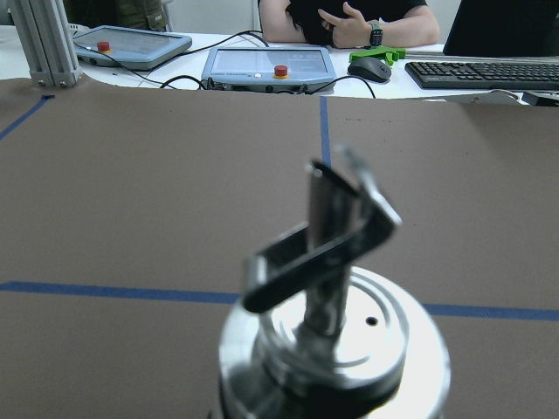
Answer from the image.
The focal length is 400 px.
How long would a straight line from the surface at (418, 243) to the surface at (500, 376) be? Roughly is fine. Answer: ~5 inches
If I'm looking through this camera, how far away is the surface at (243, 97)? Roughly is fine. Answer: ~24 inches
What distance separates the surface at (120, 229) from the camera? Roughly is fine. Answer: ~14 inches
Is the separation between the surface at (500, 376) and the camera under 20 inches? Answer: yes
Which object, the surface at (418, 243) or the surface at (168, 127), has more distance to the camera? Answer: the surface at (168, 127)
